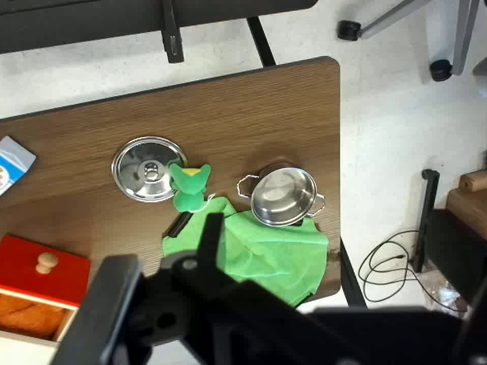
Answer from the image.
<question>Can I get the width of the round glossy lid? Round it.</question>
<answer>7 cm</answer>
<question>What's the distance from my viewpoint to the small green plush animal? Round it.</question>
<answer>49 cm</answer>
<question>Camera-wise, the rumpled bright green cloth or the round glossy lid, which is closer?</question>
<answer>The round glossy lid</answer>
